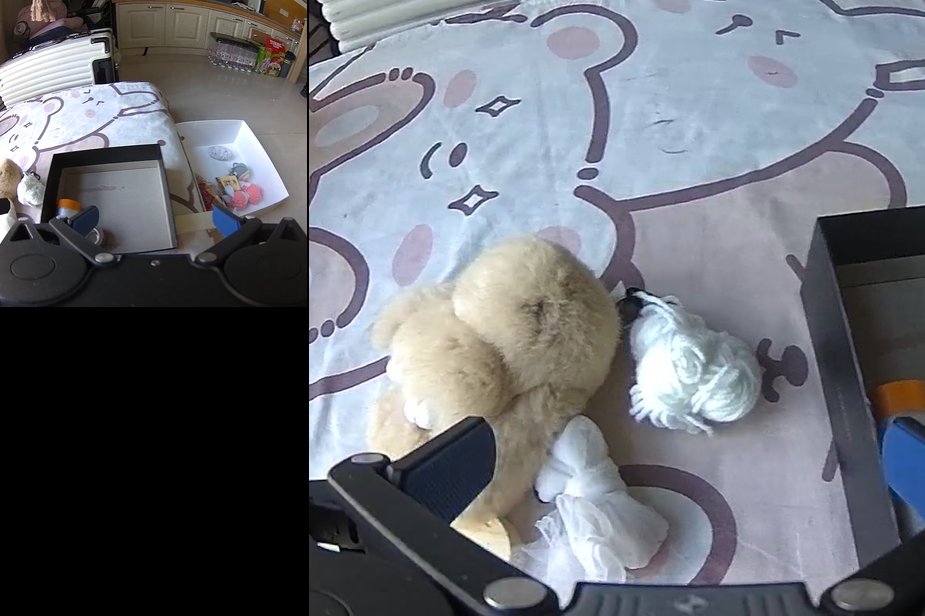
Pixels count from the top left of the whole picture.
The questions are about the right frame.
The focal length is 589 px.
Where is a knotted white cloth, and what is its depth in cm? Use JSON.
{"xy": [599, 506], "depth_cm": 24.4}
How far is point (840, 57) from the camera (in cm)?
46.1
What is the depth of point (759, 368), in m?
0.314
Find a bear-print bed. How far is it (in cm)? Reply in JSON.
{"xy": [612, 120], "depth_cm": 42.2}
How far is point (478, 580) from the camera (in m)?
0.063
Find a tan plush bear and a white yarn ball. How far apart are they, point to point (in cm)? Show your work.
Tan plush bear: at (501, 341), depth ~ 25.0 cm
White yarn ball: at (694, 372), depth ~ 26.4 cm
Offset in the image plane ~ 8.7 cm
Depth offset = 26.4 - 25.0 = 1.4 cm
Distance = sqrt(offset in the image plane**2 + depth offset**2) = sqrt(8.7**2 + 1.4**2) = 8.8 cm
